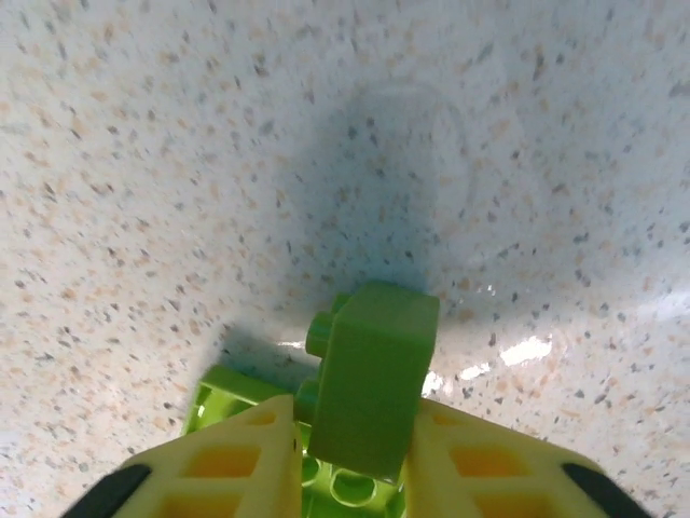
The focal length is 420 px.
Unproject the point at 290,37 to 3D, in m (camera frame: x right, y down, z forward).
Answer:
(-0.013, -0.052, 0.097)

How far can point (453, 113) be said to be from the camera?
3.90 inches

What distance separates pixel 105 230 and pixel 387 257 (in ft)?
0.247

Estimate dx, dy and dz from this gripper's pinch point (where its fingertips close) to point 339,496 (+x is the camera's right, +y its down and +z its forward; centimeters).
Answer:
(-0.3, 2.9, 2.1)

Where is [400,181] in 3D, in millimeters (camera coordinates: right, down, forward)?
(13, -20, 104)

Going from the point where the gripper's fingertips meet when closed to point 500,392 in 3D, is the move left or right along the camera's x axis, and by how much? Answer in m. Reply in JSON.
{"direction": "right", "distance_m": 0.041}

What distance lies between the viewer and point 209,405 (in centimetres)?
11.4

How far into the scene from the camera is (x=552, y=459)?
6.3cm

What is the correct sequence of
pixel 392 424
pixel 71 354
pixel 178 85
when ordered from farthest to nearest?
pixel 71 354 > pixel 178 85 > pixel 392 424

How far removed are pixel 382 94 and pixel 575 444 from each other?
110 millimetres

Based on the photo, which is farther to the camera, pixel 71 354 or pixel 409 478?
pixel 71 354

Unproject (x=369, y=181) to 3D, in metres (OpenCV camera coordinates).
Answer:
(0.006, -0.020, 0.104)

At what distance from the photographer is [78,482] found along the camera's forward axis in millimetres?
134

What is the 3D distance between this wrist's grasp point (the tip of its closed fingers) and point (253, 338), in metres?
0.039

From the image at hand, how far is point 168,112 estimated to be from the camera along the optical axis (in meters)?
0.103

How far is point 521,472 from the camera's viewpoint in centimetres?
6.5

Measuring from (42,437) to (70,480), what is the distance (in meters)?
0.017

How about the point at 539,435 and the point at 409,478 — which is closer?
the point at 409,478

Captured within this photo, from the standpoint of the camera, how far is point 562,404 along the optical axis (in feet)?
0.383

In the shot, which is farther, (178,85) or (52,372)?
(52,372)

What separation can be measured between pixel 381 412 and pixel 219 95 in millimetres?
81

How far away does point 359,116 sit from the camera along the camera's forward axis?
10.0 centimetres

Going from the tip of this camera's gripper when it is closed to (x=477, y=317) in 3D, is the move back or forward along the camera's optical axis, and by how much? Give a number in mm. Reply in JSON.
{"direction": "forward", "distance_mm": 19}

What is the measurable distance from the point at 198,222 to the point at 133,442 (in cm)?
7.4

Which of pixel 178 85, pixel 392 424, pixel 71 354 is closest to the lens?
pixel 392 424

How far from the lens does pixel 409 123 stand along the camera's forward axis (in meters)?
0.100

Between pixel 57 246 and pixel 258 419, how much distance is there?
7.8cm
